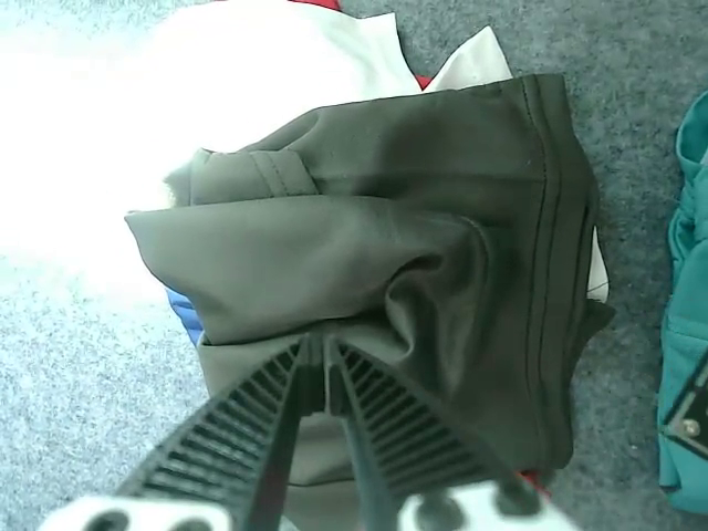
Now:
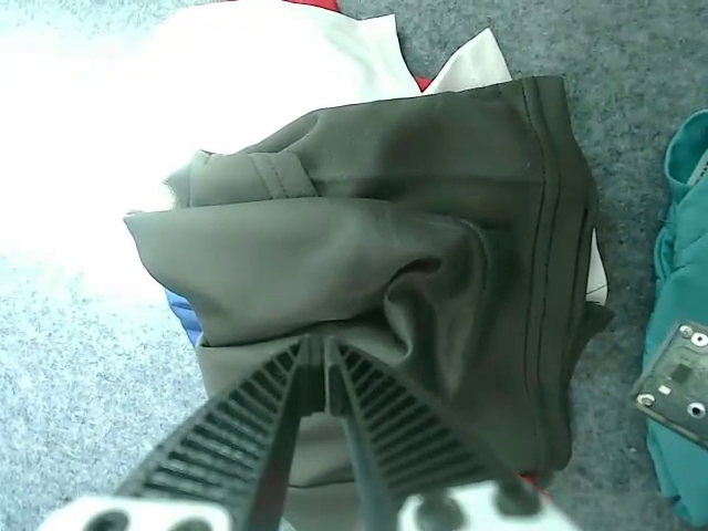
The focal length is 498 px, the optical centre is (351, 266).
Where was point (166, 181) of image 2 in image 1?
[166, 180]
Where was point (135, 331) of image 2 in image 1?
[136, 330]
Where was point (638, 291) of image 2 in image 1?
[640, 289]
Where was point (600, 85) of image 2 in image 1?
[600, 83]
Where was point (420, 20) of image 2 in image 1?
[421, 19]
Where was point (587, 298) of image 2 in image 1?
[588, 295]
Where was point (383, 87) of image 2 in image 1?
[384, 86]
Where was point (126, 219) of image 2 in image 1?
[127, 218]
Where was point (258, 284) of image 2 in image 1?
[259, 282]
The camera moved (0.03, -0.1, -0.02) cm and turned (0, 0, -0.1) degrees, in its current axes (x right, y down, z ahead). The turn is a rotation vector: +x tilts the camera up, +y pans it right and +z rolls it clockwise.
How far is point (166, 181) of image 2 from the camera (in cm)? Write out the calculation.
Match in image 1: (166, 180)
Lens distortion: small
Corrected for the turn = (166, 180) rotated by (0, 0, 0.1) degrees = (166, 180)
Disparity in y = 180 - 181 = -1 px, too small to triangulate
Depth by eye ≈ 20.4 cm
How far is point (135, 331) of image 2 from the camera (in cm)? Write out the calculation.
Match in image 1: (136, 330)
Lens distortion: small
Corrected for the turn = (136, 330) rotated by (0, 0, 0.1) degrees = (136, 330)
Disparity in x = 136 - 135 = 1 px, too small to triangulate
Depth by eye ≈ 31.0 cm
